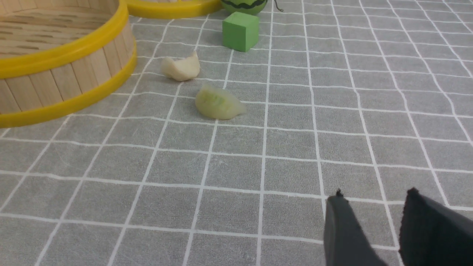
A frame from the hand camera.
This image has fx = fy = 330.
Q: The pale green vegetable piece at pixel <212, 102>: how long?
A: My estimate is 5.3 centimetres.
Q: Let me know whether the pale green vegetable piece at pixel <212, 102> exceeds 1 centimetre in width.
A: Yes
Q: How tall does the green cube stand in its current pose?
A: Its top is 3.5 centimetres up.
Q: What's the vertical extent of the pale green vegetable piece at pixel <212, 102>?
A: It stands 2.4 centimetres high.
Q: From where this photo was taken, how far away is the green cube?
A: 42.9 centimetres.
